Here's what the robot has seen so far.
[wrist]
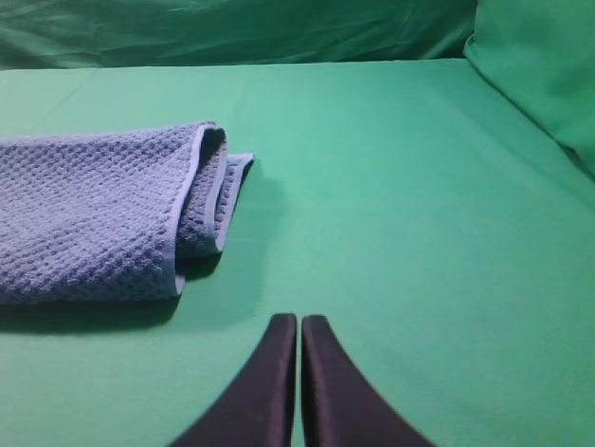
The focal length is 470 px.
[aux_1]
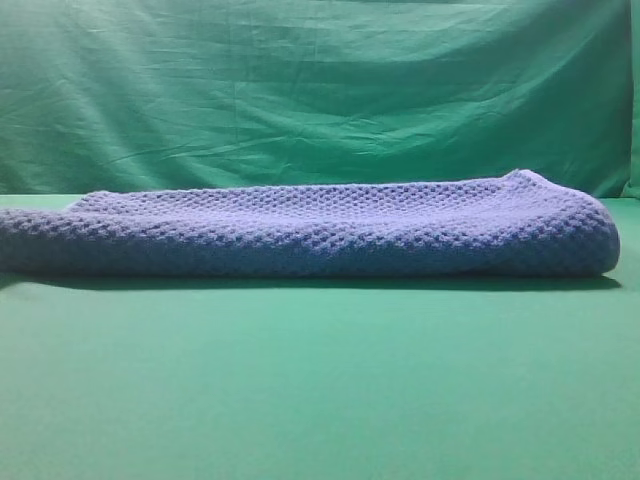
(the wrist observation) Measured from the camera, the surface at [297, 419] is 4.5 in away.
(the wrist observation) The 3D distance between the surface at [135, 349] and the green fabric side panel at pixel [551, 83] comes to 17.4 in.
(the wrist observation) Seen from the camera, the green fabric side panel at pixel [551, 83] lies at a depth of 18.2 in.
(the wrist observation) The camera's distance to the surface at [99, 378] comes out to 10.6 in.
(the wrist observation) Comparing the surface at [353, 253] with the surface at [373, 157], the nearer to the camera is the surface at [353, 253].
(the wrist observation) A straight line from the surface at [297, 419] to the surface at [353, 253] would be 9.2 in long.
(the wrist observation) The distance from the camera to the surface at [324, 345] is 3.9 in.
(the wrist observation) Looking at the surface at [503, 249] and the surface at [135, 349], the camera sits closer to the surface at [135, 349].
